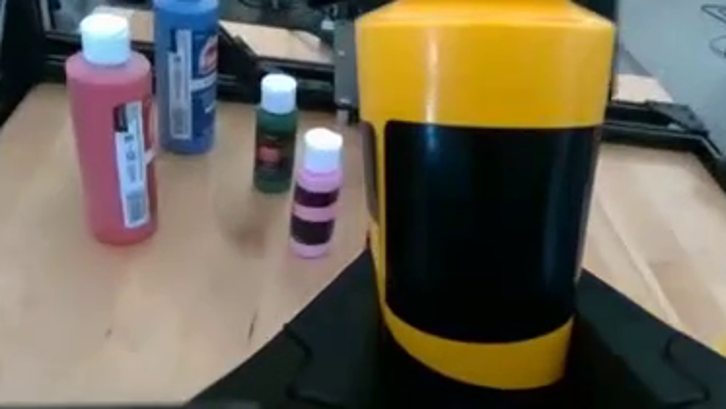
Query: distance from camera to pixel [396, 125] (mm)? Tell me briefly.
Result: The range from the camera to pixel [396, 125] is 74 millimeters.
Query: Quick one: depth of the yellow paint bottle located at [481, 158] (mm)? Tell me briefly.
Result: The yellow paint bottle located at [481, 158] sits 70 millimeters from the camera.
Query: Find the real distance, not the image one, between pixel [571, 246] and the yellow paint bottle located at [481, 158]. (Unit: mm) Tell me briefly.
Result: From pixel [571, 246] to the yellow paint bottle located at [481, 158] it is 17 millimeters.
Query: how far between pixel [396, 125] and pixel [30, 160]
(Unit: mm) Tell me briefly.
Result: Measured in 3D, the distance from pixel [396, 125] to pixel [30, 160] is 538 millimeters.
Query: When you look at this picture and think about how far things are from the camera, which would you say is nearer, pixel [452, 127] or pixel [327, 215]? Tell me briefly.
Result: Measured from the camera, the closer of pixel [452, 127] and pixel [327, 215] is pixel [452, 127].
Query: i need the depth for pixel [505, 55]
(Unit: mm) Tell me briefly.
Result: Seen from the camera, pixel [505, 55] lies at a depth of 66 millimeters.
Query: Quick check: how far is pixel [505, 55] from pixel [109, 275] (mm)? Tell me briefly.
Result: Pixel [505, 55] and pixel [109, 275] sit about 434 millimeters from each other.
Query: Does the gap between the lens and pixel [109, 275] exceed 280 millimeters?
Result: yes
